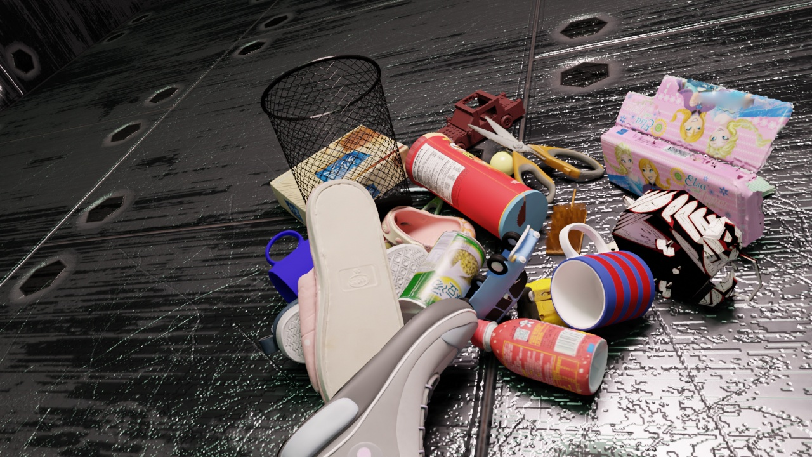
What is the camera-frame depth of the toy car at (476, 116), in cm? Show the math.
Edge pixels: (446, 135), (520, 99)
Actual size across the view ~ 14.1 cm
Apparent size = sqrt((520 - 446)**2 + (135 - 99)**2) = 82 px
Focal length ~ 580 px
Depth = focal length * actual size / apparent size = 580 * 14.1 / 82 = 99.7 cm
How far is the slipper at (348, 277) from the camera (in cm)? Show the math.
Edge pixels: (320, 185), (328, 401)
Actual size across the view ~ 24.3 cm
Apparent size = sqrt((328 - 320)**2 + (401 - 185)**2) = 216 px
Depth = focal length * actual size / apparent size = 580 * 24.3 / 216 = 65.2 cm
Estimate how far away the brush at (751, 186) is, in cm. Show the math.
Edge pixels: (619, 183), (747, 244)
Actual size across the view ~ 17.4 cm
Apparent size = sqrt((747 - 619)**2 + (244 - 183)**2) = 142 px
Depth = focal length * actual size / apparent size = 580 * 17.4 / 142 = 71.1 cm
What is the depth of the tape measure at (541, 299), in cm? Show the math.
Edge pixels: (526, 284), (566, 326)
Actual size across the view ~ 6.6 cm
Apparent size = sqrt((566 - 526)**2 + (326 - 284)**2) = 58 px
Depth = focal length * actual size / apparent size = 580 * 6.6 / 58 = 66.0 cm
